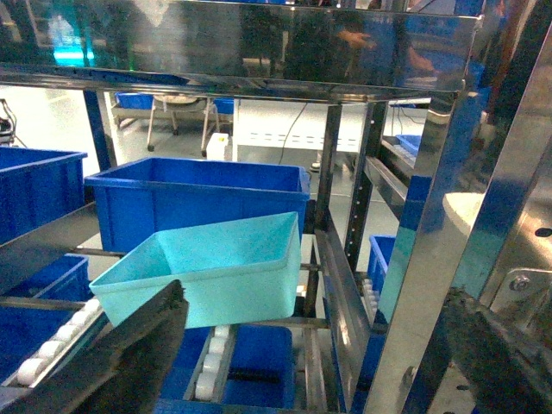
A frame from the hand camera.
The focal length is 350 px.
Q1. How far does pixel <482, 86> lie from the point of view of this shot?
A1. 7.4 in from the camera.

Q2. What is the distance between the camera and pixel <431, 191>?
A2. Pixel <431, 191> sits about 8.7 in away.

Q3. Find out if pixel <180, 322> is farther than 5.5 in from the camera
A3. no

Q4. Which one's further back, pixel <203, 262> or pixel <308, 346>?
A4. Pixel <308, 346> is the more distant one.

Q5. Is pixel <511, 176> at less than 17 in from the camera?
A5. yes

Q6. For this image, determine the depth of pixel <509, 267>.
A6. Roughly 11.2 in from the viewpoint.

Q7. How far does pixel <308, 346> sit from pixel <180, 322>?
A7. It comes to 36.7 in.

